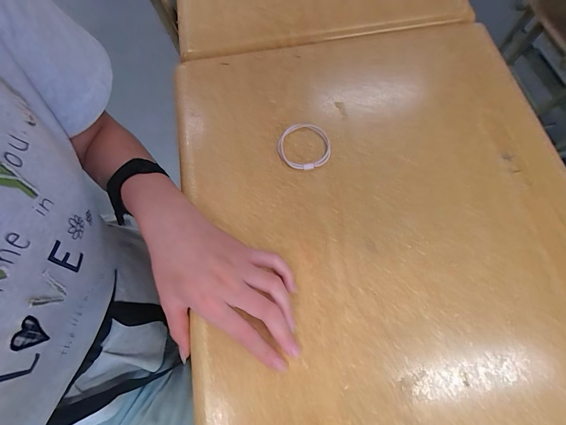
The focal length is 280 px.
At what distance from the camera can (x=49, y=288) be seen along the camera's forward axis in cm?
20.8

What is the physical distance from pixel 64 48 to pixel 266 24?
0.236 meters

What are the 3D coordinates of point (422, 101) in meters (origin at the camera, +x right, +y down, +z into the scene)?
(0.159, -0.126, 0.318)

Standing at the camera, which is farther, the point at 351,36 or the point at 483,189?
the point at 351,36

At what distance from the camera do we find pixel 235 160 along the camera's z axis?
297mm

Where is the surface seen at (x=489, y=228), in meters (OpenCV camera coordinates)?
(0.202, 0.016, 0.273)

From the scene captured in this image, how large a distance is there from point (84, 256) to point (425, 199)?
32.5 centimetres

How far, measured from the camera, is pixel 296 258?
0.265m

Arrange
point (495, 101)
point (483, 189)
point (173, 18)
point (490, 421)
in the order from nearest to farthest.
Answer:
point (490, 421)
point (483, 189)
point (495, 101)
point (173, 18)

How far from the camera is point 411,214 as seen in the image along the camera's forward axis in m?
0.278

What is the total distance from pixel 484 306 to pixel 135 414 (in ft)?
1.439

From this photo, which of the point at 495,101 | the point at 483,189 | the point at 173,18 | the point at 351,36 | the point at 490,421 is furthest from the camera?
the point at 173,18

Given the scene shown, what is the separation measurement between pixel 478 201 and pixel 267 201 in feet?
0.708

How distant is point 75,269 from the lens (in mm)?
233

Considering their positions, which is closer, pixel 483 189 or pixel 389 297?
pixel 389 297

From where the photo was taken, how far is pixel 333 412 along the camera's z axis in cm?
22.4

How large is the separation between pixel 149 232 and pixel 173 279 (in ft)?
0.144

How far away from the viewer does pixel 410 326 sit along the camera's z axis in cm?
24.3

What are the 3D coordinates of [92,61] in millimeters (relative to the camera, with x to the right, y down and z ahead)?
(-186, -148, 273)

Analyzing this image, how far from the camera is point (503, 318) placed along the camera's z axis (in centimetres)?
24.5

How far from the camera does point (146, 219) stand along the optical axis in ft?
0.791

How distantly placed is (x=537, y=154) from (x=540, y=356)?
19.9cm
